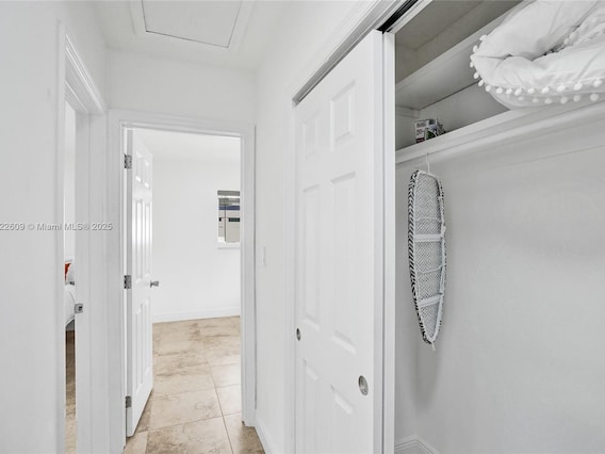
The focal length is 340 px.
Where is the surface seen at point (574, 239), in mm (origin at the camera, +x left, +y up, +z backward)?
(-1042, -47, -1276)

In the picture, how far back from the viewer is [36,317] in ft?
3.43

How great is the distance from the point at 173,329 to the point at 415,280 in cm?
421

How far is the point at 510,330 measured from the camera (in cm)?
153

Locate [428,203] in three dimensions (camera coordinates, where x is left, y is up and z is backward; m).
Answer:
(-0.59, 0.11, -1.58)

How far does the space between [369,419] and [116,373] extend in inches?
68.4

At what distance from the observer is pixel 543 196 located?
137 cm

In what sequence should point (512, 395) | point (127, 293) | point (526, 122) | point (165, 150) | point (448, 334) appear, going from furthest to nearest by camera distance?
point (165, 150) > point (127, 293) > point (448, 334) > point (512, 395) > point (526, 122)

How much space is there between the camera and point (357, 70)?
1.09 metres

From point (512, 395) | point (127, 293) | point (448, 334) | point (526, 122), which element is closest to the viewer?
point (526, 122)

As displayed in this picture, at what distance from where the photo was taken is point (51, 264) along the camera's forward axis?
46.0 inches

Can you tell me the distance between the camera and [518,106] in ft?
3.34

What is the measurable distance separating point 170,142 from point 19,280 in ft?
12.2

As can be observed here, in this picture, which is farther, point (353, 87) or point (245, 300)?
point (245, 300)

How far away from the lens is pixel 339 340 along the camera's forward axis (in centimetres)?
123

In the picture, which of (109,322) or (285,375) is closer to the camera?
(285,375)

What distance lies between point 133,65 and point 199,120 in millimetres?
498

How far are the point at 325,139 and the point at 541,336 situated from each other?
121 cm

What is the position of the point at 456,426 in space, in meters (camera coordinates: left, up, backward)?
(-0.82, -1.06, -1.80)

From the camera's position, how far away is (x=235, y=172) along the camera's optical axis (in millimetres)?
5611

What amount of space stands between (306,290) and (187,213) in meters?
4.31

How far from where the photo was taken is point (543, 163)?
136 cm

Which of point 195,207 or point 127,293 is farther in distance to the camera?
point 195,207
